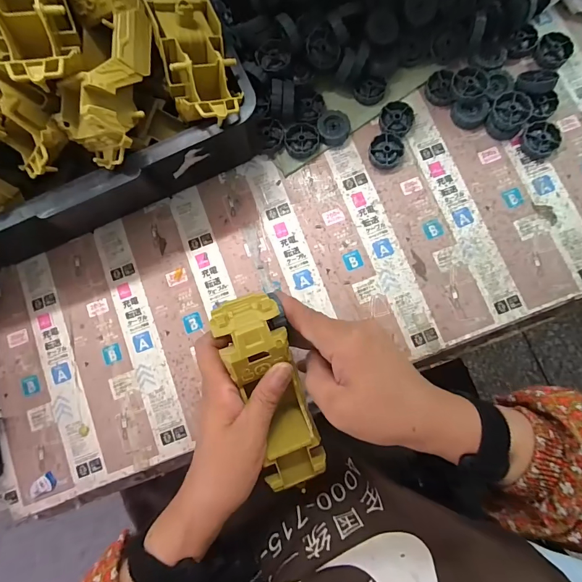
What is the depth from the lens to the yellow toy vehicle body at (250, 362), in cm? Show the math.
Opposite edges: (238, 298), (306, 481)
Physical size parallel to the image plane ≈ 16.4 cm
Apparent size = √((306 - 238)² + (481 - 298)²) = 195 px
Focal length ≈ 360 px
Distance from the camera = focal length × physical size / apparent size = 360 × 16.4 / 195 = 30.3 cm
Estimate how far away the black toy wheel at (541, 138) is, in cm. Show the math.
Opposite edges: (519, 141), (561, 141)
Physical size parallel to the image plane ≈ 4.6 cm
Apparent size = 561 - 519 = 42 px
Distance from the camera = focal length × physical size / apparent size = 360 × 4.6 / 42 = 39.4 cm
